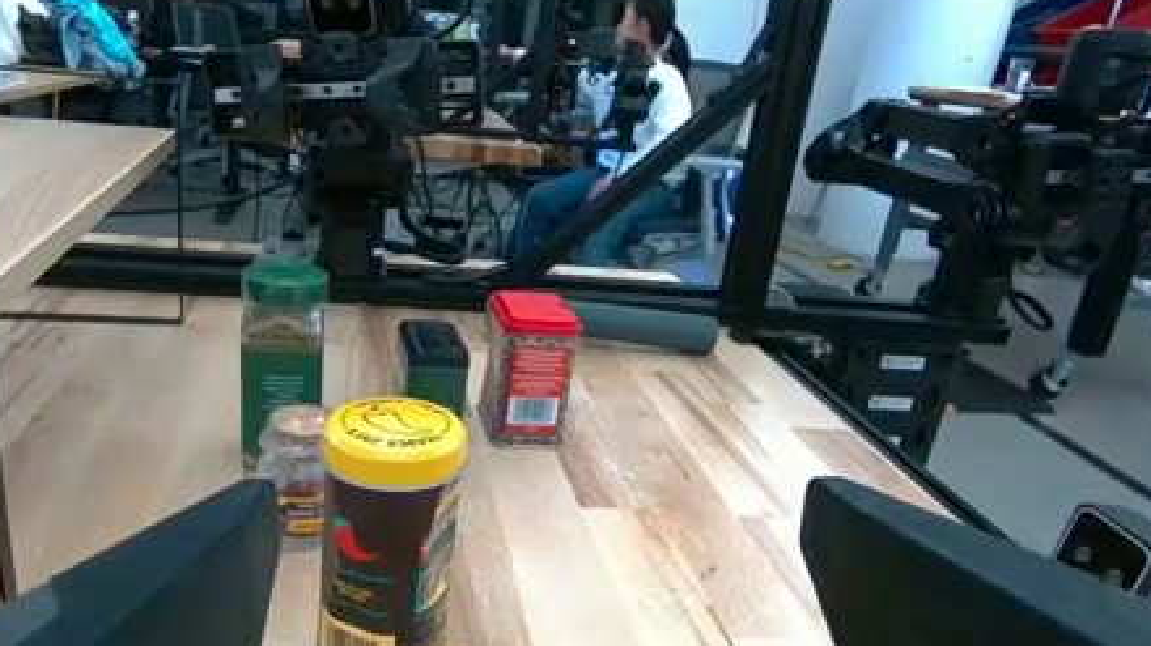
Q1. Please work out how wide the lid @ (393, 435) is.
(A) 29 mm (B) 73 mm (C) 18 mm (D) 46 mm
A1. D

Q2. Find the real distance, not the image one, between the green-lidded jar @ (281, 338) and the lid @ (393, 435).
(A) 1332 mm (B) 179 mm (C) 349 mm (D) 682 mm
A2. B

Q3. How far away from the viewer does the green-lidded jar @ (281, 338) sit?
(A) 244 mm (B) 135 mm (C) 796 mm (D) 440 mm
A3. D

